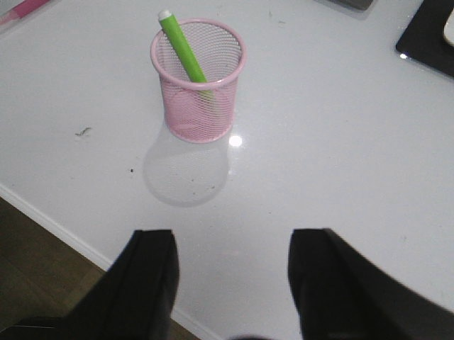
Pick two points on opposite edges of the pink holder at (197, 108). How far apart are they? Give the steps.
Physical size ≈ 12.6 cm
Edges: (190, 19), (217, 138)
Size in pixels = sqrt((217 - 190)^2 + (138 - 19)^2) = 122 px
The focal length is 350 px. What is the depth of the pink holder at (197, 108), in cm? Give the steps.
Depth = focal length * physical size / size in pixels = 350 * 12.6 / 122 = 36.1 cm
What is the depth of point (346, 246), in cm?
9.9
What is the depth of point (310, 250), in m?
0.102
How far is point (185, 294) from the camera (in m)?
0.316
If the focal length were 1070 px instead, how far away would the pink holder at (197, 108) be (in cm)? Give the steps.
Depth = focal length * physical size / size in pixels = 1070 * 12.6 / 122 = 110.5 cm
